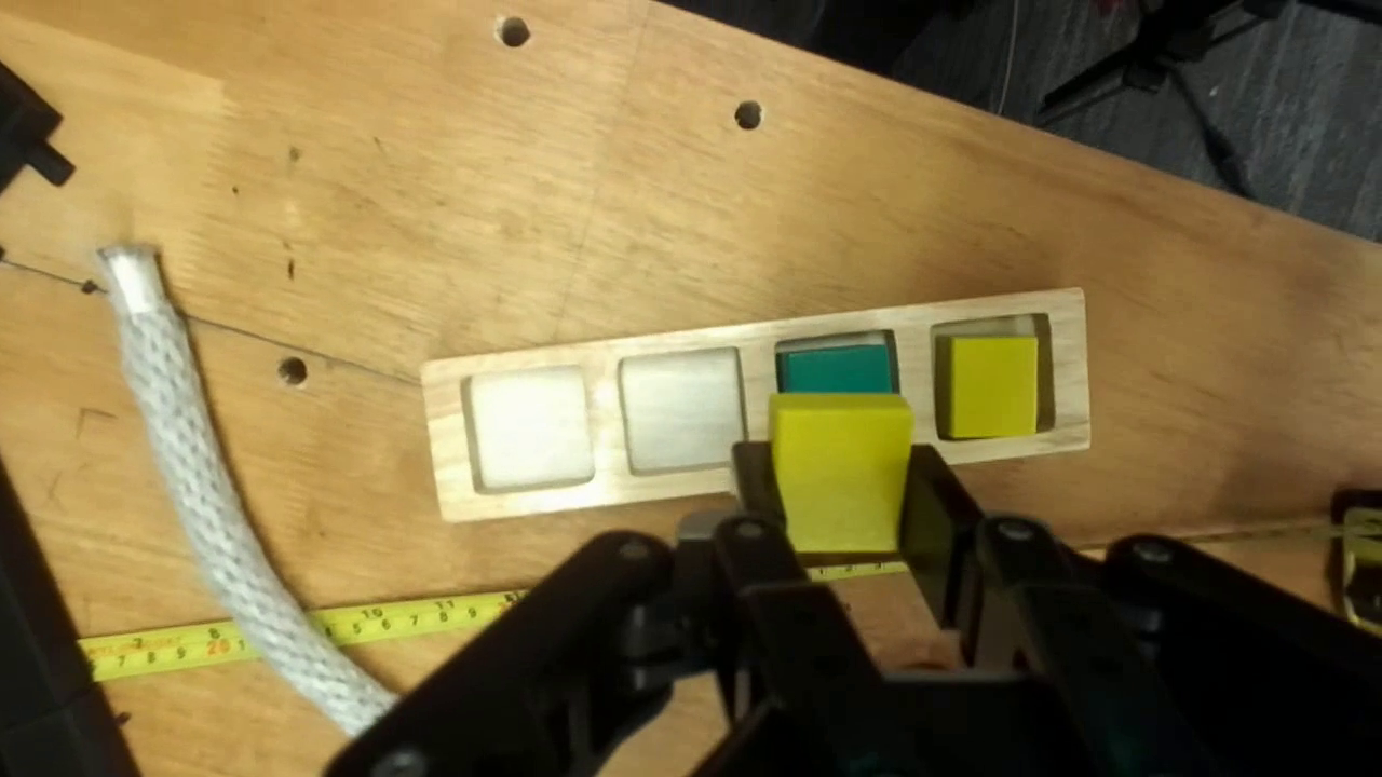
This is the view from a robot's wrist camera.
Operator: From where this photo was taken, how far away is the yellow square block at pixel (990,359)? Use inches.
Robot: 9.8 in.
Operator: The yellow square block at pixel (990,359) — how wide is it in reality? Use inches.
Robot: 1.1 in.
